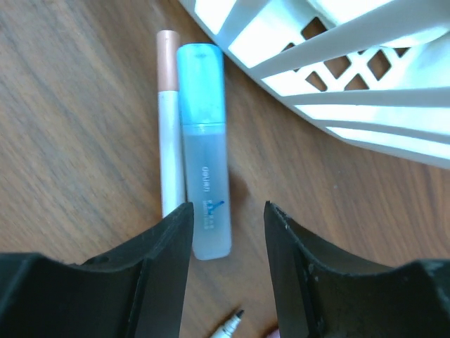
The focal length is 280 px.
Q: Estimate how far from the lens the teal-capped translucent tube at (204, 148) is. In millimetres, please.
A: Depth: 147mm.
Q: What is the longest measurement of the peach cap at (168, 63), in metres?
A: Maybe 0.030m.
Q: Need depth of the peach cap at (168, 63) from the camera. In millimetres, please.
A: Somewhere near 142mm.
